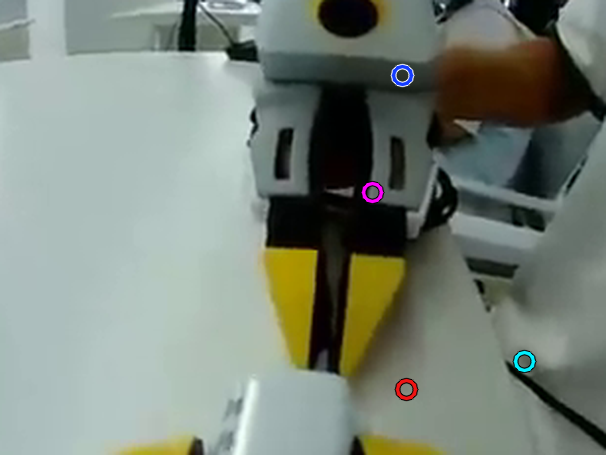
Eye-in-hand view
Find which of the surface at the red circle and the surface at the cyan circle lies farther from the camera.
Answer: the surface at the cyan circle
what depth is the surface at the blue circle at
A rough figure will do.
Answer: 167 millimeters
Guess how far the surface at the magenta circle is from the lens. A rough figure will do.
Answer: 163 millimeters
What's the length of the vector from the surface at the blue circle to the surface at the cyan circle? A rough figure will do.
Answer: 206 millimeters
